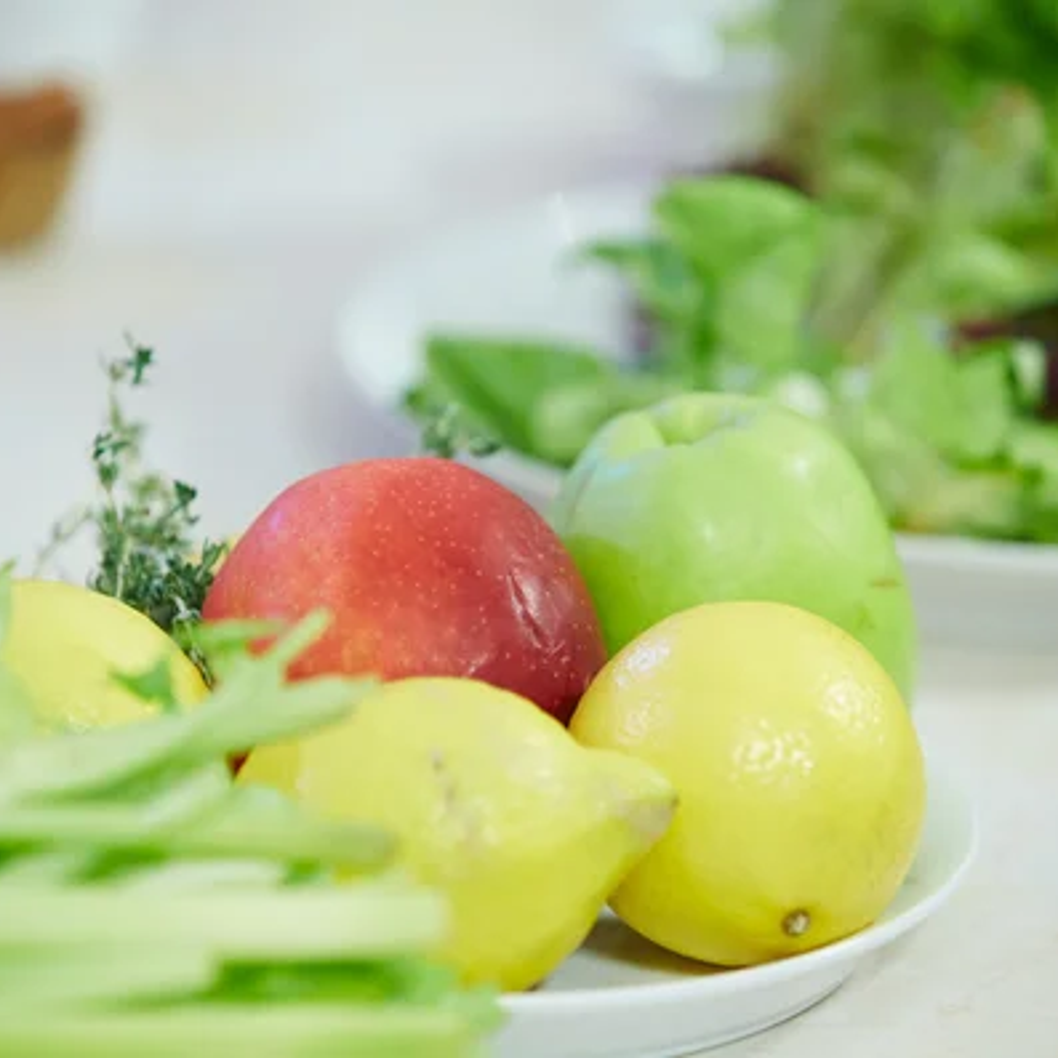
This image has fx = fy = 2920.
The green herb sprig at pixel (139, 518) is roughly 3.5 cm across.
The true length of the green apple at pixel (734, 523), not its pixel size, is 7.8 cm.
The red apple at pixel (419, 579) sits 58.6 cm from the camera.
